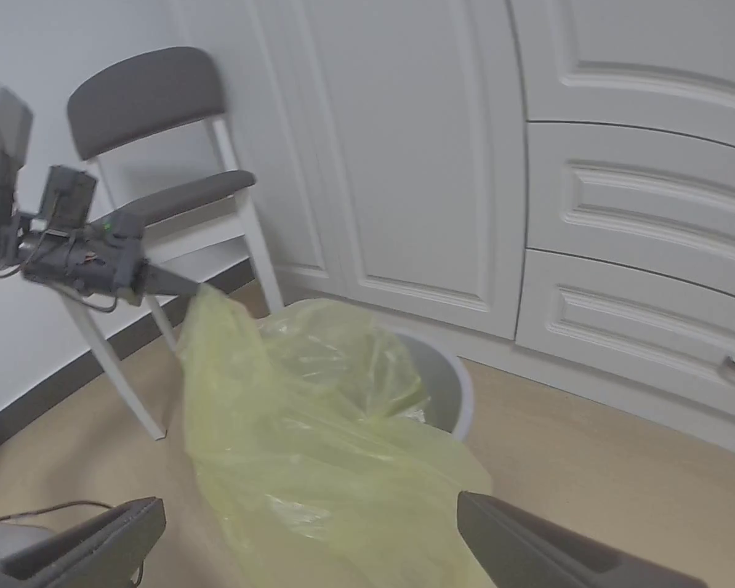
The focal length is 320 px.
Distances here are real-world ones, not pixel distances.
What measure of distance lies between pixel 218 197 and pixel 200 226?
0.06m

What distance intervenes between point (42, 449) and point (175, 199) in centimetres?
79.3

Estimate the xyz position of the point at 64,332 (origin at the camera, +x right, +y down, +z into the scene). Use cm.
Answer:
(-89.6, 8.3, 68.0)

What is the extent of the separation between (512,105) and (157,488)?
0.84 m

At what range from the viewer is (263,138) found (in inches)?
27.43

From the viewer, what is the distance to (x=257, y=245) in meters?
0.50

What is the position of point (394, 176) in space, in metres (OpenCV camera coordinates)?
(0.052, -0.209, 0.568)

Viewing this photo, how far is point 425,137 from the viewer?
19.69 inches

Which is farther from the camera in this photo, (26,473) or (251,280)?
(251,280)

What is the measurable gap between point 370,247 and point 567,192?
38.3 cm

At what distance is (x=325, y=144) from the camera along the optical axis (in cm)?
61.2

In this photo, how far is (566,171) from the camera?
40.2 cm

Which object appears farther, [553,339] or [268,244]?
[268,244]

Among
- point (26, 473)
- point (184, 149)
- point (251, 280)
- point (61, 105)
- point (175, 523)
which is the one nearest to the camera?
point (175, 523)

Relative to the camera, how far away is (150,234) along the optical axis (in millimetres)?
407

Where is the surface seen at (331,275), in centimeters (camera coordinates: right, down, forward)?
(-8.8, -4.7, 79.7)

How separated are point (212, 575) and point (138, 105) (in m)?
0.95

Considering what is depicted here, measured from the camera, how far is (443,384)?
333 mm

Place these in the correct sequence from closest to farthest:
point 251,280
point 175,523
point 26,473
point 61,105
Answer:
1. point 175,523
2. point 26,473
3. point 61,105
4. point 251,280

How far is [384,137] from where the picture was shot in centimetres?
54.0

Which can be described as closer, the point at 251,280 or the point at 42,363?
the point at 42,363

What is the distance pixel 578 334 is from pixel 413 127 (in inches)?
16.66

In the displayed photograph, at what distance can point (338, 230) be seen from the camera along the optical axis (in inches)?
27.95
